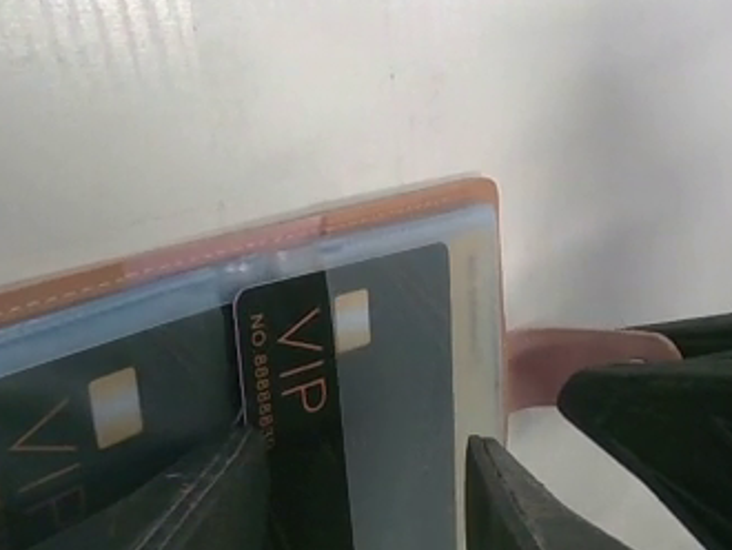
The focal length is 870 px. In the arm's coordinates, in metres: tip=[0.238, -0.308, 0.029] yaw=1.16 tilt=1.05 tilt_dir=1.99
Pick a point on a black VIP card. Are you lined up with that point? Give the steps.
Black VIP card: at (47, 442)
Going straight down, the gripper lands at: (311, 416)
Offset right in the picture ≈ -0.050 m
Offset up in the picture ≈ 0.007 m (measured in the arm's xy plane; from this camera angle, the point appears below the landing spot)
Picture right, in the arm's axes = (cos(yaw), sin(yaw)) = (cos(1.16), sin(1.16)) = (0.399, 0.917)
Picture up, in the arm's axes = (-sin(yaw), cos(yaw)) = (-0.917, 0.399)
Move = offset right × picture right + offset up × picture up = -0.050 × (0.399, 0.917) + 0.007 × (-0.917, 0.399) = (-0.026, -0.043) m
Target = tip + move = (0.238, -0.308) + (-0.026, -0.043) = (0.212, -0.351) m
Length of the move = √((-0.026)² + (-0.043)²) = 0.050 m
Lined up (within 0.02 m)? 0.050 ≥ 0.02, so no
